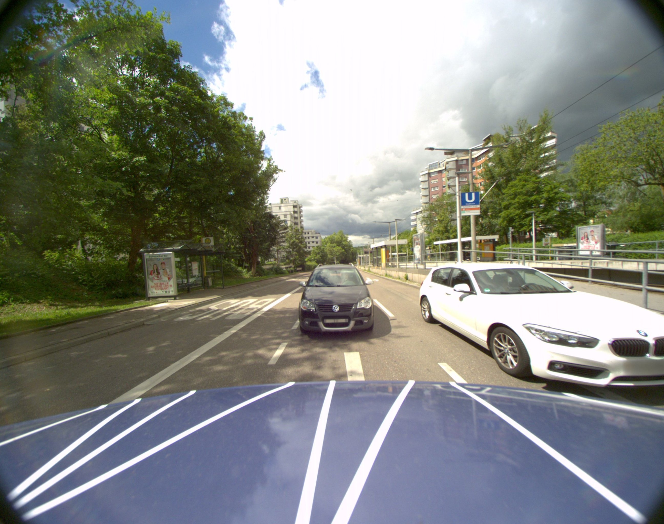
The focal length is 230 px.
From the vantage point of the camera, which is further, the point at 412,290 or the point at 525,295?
the point at 412,290

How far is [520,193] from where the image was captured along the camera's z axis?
40223 mm

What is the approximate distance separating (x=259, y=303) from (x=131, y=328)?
15.0ft

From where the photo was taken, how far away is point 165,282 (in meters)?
10.6

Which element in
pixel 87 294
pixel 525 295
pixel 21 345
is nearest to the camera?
pixel 525 295

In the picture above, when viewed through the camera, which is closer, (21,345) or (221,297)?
(21,345)

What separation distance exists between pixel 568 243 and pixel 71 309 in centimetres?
4094

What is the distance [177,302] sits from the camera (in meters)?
10.9

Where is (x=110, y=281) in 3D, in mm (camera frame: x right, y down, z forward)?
(-12071, 924, 12607)

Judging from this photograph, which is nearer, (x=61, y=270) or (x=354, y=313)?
(x=354, y=313)

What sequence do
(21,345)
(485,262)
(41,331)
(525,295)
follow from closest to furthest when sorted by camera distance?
(525,295) < (21,345) < (41,331) < (485,262)

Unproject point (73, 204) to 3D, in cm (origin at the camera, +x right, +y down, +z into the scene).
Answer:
(-806, -187, 723)

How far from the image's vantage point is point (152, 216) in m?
14.7

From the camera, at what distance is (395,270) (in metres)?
19.8

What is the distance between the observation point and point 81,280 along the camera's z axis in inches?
488

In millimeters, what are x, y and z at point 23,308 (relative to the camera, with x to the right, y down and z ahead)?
(-12195, 1713, 9178)

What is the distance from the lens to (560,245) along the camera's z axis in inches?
979

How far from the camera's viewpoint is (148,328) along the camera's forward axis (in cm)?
672

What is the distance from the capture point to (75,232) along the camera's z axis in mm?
6866

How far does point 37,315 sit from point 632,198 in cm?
5316

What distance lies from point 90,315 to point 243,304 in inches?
196

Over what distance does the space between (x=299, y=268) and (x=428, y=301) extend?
44103 millimetres

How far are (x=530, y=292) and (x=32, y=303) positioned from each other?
661 inches
